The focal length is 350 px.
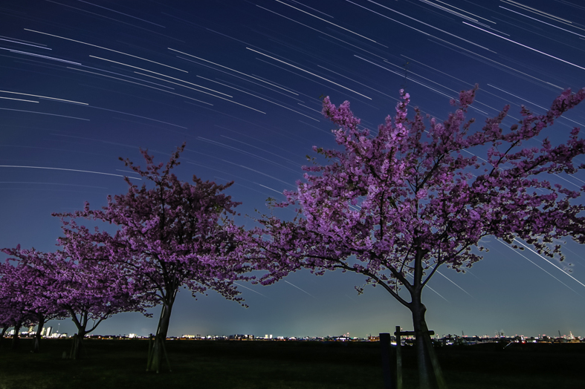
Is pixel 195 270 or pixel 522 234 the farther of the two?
pixel 195 270

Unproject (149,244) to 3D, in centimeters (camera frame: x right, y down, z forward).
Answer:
(-811, 283, 1975)

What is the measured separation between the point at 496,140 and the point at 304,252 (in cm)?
812

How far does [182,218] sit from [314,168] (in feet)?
39.5

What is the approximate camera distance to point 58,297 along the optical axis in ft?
104

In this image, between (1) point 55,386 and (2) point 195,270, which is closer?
(1) point 55,386

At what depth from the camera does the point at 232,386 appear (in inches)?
600

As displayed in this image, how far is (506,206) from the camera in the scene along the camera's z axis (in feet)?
39.0

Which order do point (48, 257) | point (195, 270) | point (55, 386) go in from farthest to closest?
1. point (48, 257)
2. point (195, 270)
3. point (55, 386)

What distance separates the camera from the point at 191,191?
23.8m

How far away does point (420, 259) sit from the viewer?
12841mm

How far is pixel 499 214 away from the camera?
481 inches

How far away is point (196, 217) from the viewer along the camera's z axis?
23.3 meters

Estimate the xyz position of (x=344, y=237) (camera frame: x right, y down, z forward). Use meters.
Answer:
(1.79, 1.50, 12.21)

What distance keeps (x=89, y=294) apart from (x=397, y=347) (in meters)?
22.7

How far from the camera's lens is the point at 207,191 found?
2446cm

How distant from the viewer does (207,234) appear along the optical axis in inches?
933

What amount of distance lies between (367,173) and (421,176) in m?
2.39

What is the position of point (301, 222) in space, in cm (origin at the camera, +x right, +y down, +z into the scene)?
(34, 108, 1368)

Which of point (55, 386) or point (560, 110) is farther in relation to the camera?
point (55, 386)

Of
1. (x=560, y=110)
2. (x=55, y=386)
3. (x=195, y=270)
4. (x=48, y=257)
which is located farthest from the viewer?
(x=48, y=257)

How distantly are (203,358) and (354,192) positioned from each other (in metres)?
24.4

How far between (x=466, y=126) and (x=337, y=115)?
197 inches
